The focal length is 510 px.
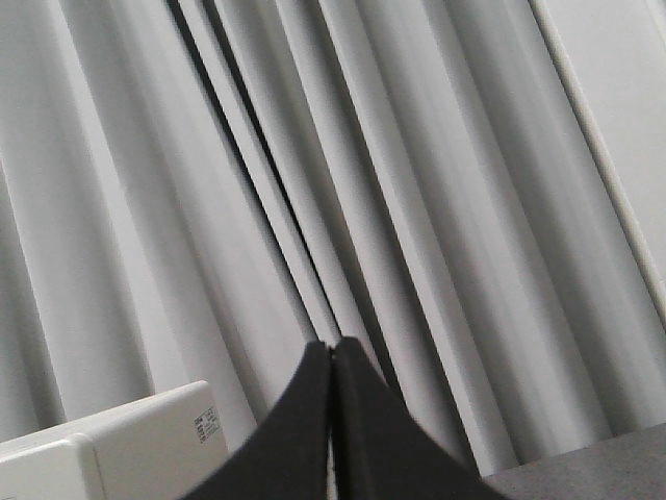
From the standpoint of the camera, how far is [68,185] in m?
0.756

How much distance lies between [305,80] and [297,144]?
87mm

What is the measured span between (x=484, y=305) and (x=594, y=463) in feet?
0.681

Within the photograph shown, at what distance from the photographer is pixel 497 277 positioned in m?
0.649

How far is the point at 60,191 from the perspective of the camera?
2.467 feet

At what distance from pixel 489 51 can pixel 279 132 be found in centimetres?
30.2

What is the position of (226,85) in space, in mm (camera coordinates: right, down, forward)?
(-156, -215, 719)

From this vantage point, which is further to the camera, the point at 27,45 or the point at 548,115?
the point at 27,45

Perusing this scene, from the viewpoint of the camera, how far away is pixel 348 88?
0.703 meters

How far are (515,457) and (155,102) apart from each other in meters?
0.688

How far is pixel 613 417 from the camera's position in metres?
0.631

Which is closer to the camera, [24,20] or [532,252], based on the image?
[532,252]

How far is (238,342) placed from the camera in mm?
691

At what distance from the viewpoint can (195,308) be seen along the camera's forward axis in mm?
683

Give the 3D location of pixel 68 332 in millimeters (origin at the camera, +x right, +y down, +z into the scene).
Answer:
(-367, 128, 701)

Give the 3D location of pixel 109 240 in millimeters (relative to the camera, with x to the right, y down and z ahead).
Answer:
(-324, 1, 730)

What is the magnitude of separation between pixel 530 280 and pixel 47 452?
0.535 metres

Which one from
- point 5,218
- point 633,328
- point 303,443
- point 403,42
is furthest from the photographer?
point 5,218

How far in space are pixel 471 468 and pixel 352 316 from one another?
0.235m

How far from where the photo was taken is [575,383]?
2.027 feet

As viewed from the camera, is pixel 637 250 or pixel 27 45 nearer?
pixel 637 250

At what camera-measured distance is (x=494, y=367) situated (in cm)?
65.6

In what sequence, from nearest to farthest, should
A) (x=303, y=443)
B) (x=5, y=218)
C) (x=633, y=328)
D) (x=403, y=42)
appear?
(x=303, y=443) → (x=633, y=328) → (x=403, y=42) → (x=5, y=218)
